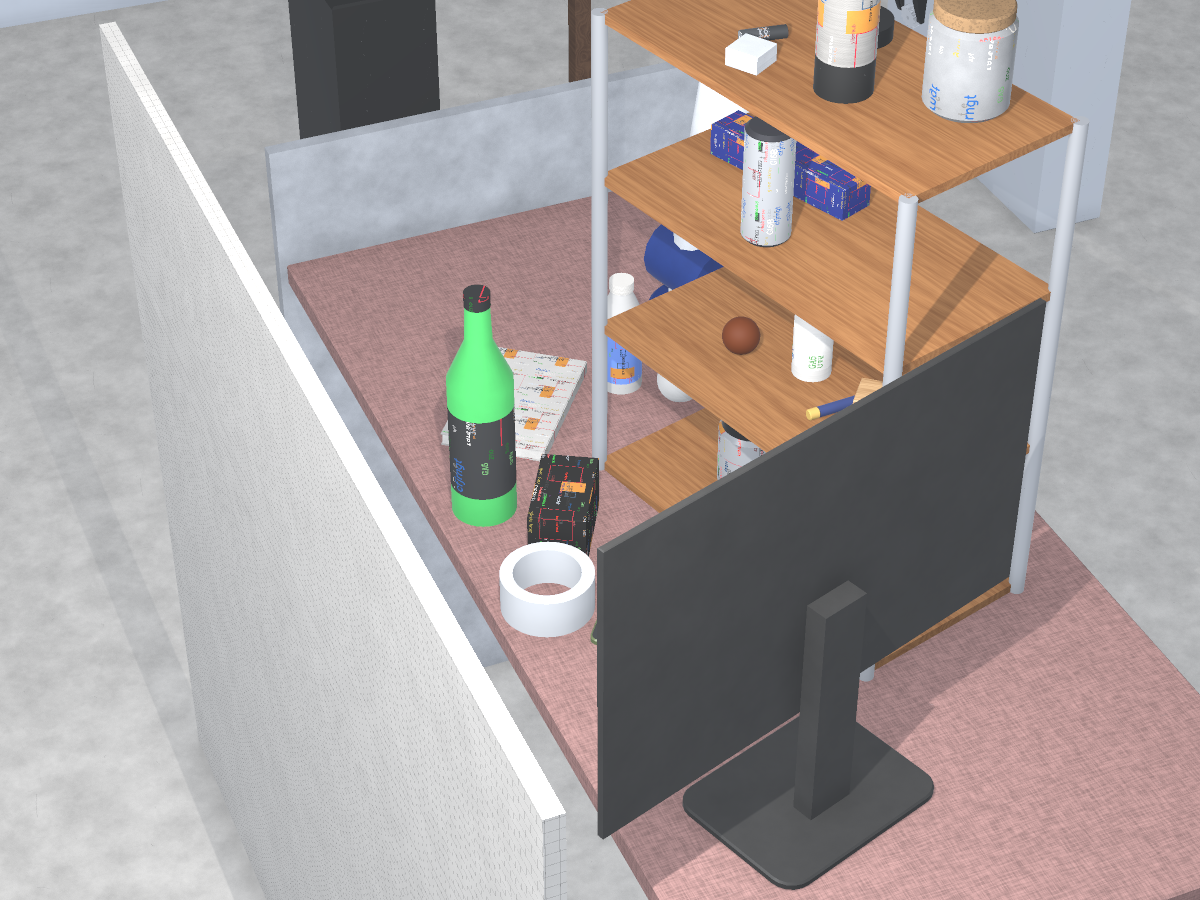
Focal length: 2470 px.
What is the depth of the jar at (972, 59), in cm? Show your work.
True span ≈ 8.4 cm
Edges: (925, 55), (1014, 63)
Span in pixels = √((1014 - 925)² + (63 - 55)²) = 89 px
Distance from the camera = focal length · true span / span in pixels = 2470 · 8.4 / 89 = 233.1 cm
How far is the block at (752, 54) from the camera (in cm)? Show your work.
True span ≈ 4.7 cm
Edges: (728, 46), (773, 61)
Span in pixels = √((773 - 728)² + (61 - 46)²) = 47 px
Distance from the camera = focal length · true span / span in pixels = 2470 · 4.7 / 47 = 247.0 cm
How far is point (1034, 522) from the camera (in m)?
2.856
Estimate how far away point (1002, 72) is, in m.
2.360
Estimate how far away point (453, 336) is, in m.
3.149
